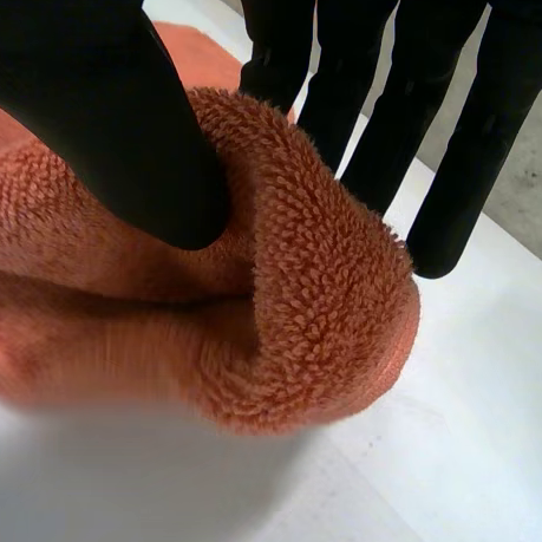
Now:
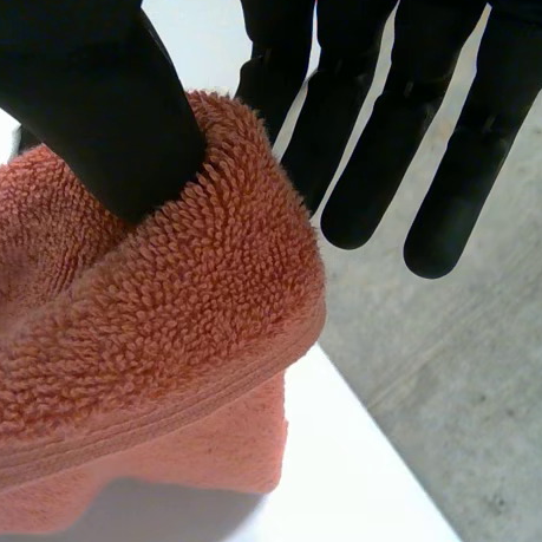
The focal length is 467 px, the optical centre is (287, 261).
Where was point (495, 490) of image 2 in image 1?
[526, 166]
